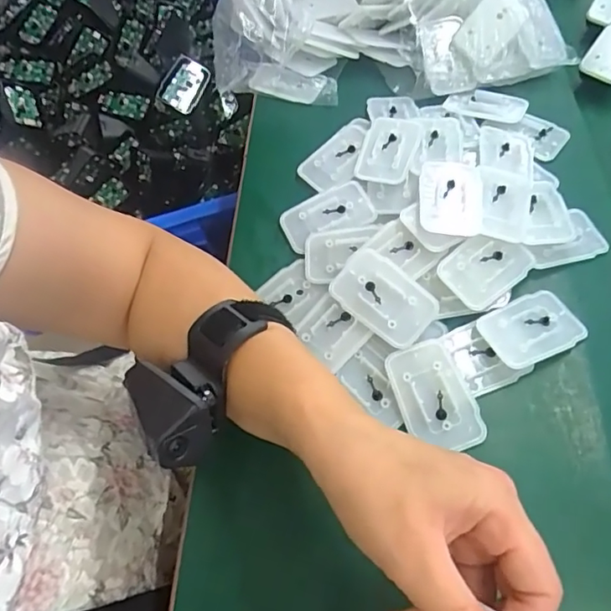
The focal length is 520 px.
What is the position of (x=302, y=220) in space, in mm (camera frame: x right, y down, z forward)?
(-1, -67, 401)

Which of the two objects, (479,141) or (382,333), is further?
(479,141)

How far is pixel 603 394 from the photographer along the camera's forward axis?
0.315 metres

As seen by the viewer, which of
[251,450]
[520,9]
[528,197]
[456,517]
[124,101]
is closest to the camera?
[456,517]

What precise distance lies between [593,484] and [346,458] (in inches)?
6.93

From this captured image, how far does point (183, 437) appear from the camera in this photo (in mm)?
257

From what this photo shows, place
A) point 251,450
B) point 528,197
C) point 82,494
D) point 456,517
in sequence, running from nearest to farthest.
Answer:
point 456,517, point 251,450, point 82,494, point 528,197

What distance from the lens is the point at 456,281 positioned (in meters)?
0.345

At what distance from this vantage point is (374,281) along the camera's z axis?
351mm

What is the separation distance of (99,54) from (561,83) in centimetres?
55.7

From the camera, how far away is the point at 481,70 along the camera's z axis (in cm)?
44.5

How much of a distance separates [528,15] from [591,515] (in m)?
0.395

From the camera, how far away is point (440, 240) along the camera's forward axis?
1.172 ft

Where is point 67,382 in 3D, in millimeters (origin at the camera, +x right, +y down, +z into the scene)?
(-195, 62, 452)

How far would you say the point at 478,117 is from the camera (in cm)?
43.4

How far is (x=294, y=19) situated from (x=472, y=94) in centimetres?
18.1

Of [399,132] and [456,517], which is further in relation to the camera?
[399,132]

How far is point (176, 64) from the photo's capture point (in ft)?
2.125

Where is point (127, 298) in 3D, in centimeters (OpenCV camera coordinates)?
(-10.3, -0.5, 31.4)

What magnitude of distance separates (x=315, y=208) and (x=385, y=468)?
0.238 m

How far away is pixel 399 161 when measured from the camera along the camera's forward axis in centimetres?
40.3

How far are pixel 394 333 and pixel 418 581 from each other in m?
0.168

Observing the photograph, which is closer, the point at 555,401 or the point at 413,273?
the point at 555,401
